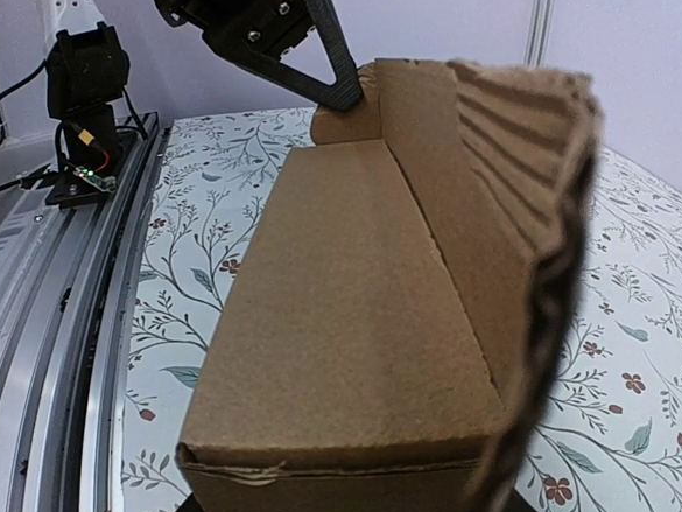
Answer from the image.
Input: Give me the depth of the spot at <599, 306>.
a) 0.967 m
b) 0.245 m
c) 0.486 m
Output: b
Input: Depth of the spot at <216, 209> from the viewer?
a) 0.512 m
b) 0.326 m
c) 0.132 m
d) 0.207 m
Output: b
Input: Tell me the distance from the viewpoint to the spot at <252, 193>.
a) 0.191 m
b) 0.353 m
Output: b
Input: Need the closer of the spot at <62, 69> and the spot at <468, 18> to the camera.
a) the spot at <62, 69>
b) the spot at <468, 18>
Output: a
Input: What's the camera depth reading for the spot at <670, 272>?
a) 0.431 m
b) 0.283 m
c) 0.186 m
d) 0.122 m
Output: b
